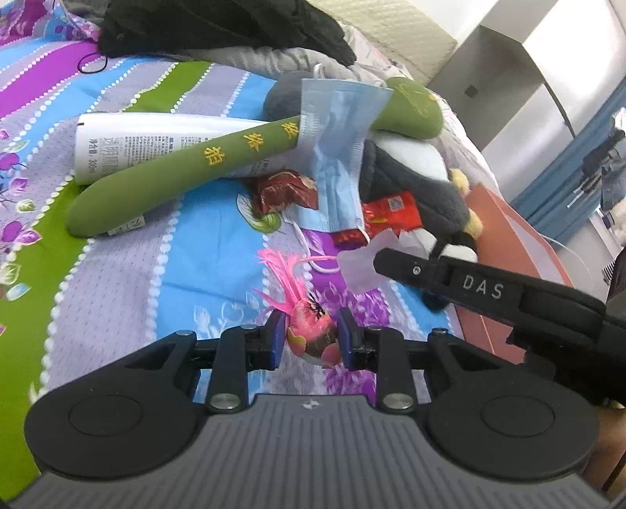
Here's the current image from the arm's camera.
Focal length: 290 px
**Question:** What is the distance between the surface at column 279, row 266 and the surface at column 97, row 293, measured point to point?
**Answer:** 114 mm.

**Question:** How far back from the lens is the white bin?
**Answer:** No white bin in this image.

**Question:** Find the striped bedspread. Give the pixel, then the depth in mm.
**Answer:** column 117, row 274, 157 mm

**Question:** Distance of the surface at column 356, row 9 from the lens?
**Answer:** 1308 mm.

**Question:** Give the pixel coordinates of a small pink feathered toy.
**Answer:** column 311, row 327

